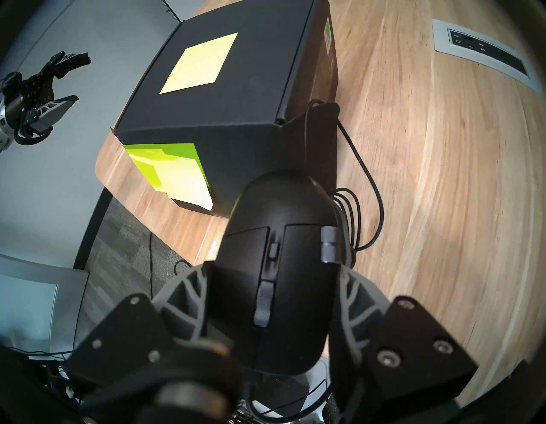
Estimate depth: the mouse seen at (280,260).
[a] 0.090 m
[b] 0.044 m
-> a
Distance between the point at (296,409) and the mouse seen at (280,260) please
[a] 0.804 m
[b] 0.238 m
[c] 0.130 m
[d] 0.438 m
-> a
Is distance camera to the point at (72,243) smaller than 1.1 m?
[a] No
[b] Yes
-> a
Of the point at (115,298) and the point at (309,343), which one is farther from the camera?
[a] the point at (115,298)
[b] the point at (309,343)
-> a
